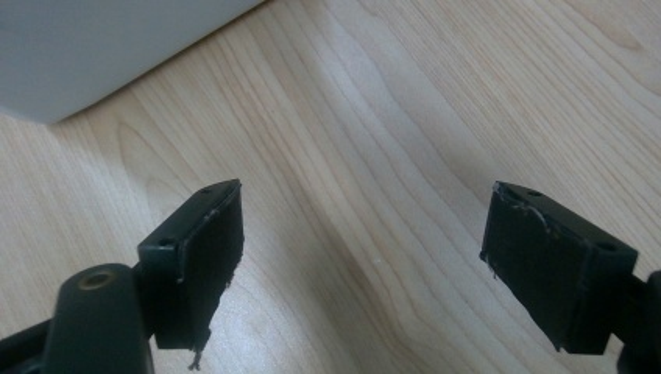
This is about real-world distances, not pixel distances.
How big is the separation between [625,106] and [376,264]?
0.453 ft

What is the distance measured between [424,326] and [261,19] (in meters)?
0.16

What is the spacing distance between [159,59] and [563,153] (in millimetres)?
186

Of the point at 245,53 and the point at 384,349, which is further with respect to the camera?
the point at 245,53

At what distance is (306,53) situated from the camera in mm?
161

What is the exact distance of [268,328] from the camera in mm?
136

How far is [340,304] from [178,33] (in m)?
0.13

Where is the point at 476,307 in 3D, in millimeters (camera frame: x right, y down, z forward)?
(60, 50, 138)

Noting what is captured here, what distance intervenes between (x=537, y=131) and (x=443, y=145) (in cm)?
4.4

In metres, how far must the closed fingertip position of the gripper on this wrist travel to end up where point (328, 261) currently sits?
0.04

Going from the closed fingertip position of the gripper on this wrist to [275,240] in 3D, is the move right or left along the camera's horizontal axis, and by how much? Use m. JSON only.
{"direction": "left", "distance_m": 0.032}

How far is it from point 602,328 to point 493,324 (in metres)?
0.07

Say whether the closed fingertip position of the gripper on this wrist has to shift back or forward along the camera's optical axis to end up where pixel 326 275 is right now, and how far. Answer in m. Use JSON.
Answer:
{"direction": "forward", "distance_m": 0.028}

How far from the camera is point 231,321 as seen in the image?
0.447 ft

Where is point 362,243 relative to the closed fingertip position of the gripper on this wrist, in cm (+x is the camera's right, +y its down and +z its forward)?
(0.5, 1.8, 3.1)

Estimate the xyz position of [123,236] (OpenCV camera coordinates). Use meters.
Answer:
(-0.087, 0.021, 0.143)

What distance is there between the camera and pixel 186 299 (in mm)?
67

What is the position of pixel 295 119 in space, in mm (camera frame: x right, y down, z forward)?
(-16, -31, 154)

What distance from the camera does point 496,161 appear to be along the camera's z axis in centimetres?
15.1

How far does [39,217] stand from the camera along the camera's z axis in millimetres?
144

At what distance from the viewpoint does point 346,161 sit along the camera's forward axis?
15.0cm

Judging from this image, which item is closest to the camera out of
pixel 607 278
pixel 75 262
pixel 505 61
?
pixel 607 278

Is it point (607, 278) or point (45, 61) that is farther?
point (45, 61)

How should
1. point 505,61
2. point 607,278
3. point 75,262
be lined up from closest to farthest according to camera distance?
point 607,278
point 75,262
point 505,61

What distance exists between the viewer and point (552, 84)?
0.520 feet

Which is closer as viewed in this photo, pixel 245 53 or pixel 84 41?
pixel 84 41

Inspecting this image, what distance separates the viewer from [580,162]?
0.495 ft
